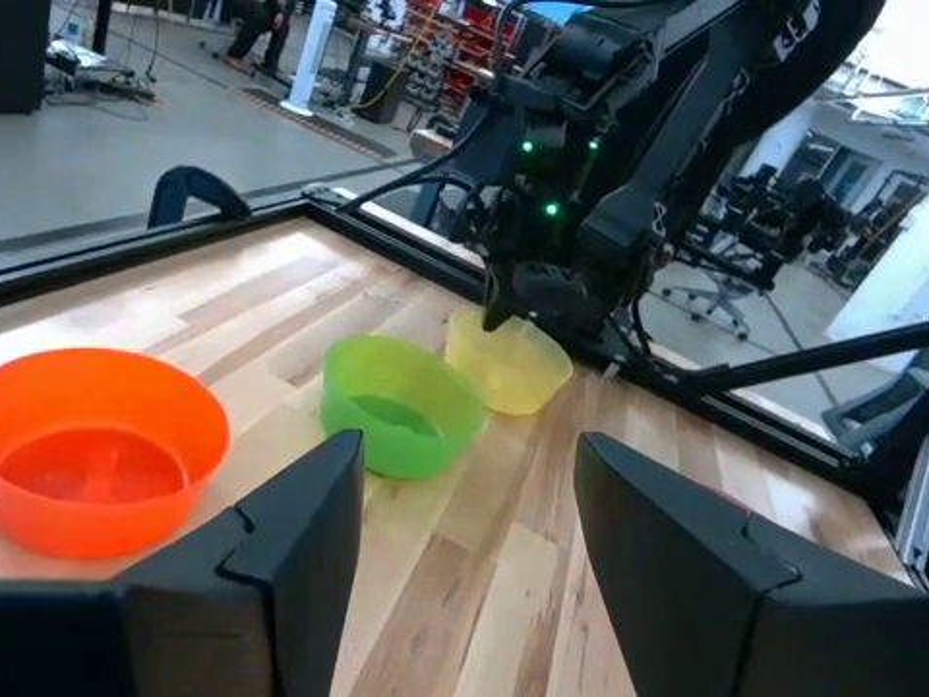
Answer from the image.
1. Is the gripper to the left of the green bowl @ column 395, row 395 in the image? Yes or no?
no
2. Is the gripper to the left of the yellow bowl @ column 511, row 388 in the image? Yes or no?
yes
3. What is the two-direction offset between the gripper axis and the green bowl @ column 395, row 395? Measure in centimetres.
To center the green bowl @ column 395, row 395 on the tool axis, the gripper moves 3.4 centimetres left and 14.3 centimetres down.
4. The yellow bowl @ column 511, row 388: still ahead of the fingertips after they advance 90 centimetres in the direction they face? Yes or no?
no
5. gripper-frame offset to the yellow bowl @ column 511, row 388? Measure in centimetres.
The fingertips will meet the yellow bowl @ column 511, row 388 after a gripper-frame move of 6.4 centimetres right, 15.9 centimetres down and 40.7 centimetres forward.
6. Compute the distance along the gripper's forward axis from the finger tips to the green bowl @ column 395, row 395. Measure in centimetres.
Projected onto the approach axis, the distance from the fingertips to the green bowl @ column 395, row 395 comes to 35.4 centimetres.
